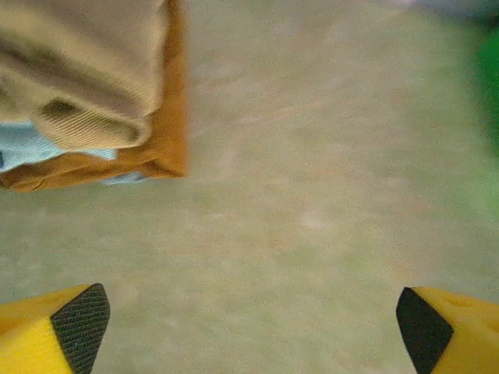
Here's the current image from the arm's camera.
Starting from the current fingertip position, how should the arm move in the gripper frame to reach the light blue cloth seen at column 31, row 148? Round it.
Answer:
13 cm to the left, 0 cm up, 10 cm forward
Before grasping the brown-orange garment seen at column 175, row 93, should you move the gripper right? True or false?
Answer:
false
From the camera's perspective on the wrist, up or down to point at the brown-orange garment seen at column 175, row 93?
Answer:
up
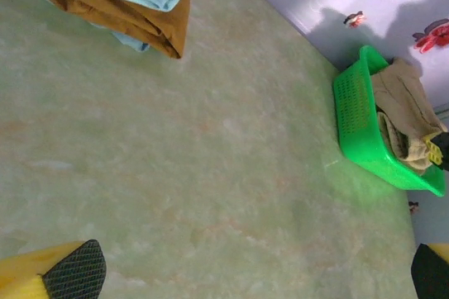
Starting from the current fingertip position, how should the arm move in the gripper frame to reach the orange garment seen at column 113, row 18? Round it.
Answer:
14 cm to the left, 2 cm up, 26 cm forward
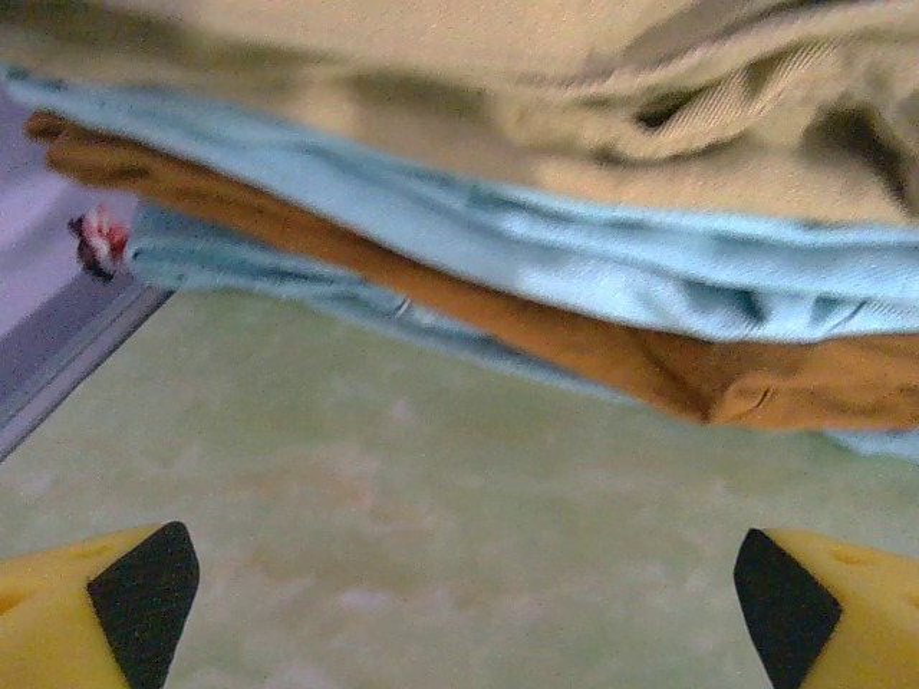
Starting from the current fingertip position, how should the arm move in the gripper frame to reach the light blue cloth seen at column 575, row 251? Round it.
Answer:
3 cm to the right, 1 cm up, 10 cm forward
